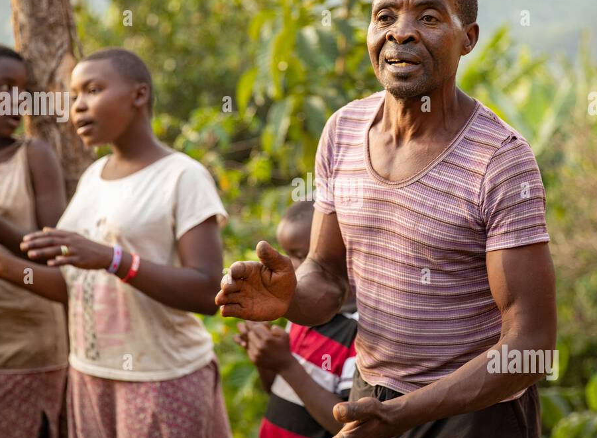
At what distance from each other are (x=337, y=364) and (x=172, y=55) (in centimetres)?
812

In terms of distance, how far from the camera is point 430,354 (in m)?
1.66

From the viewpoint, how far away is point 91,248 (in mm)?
2159

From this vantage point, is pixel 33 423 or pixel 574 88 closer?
pixel 33 423

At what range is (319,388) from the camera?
2.25 meters

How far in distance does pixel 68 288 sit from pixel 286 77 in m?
1.71

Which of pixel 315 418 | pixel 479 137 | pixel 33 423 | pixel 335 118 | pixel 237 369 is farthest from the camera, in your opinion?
pixel 237 369

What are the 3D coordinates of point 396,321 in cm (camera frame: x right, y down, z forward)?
(20, 21, 168)

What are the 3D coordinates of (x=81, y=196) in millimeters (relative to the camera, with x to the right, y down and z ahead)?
(-669, -69, 2537)

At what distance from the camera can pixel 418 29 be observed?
1577 millimetres

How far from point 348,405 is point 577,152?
5257 millimetres

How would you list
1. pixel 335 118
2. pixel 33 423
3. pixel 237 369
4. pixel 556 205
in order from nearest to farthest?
1. pixel 335 118
2. pixel 33 423
3. pixel 237 369
4. pixel 556 205

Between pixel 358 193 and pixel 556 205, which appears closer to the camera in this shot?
pixel 358 193

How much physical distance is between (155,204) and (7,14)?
29.9ft

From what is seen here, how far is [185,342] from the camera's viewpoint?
2452mm

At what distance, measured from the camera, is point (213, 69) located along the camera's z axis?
9.70 metres

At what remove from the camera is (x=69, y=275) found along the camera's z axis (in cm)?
253

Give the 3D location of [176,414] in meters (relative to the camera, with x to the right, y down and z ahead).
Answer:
(-0.35, 0.57, 2.38)

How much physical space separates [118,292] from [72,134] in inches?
36.8

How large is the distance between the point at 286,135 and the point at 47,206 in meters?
1.60

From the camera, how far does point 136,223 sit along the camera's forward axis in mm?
2362

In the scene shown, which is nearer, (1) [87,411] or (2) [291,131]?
(1) [87,411]

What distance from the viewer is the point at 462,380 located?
1.45 m
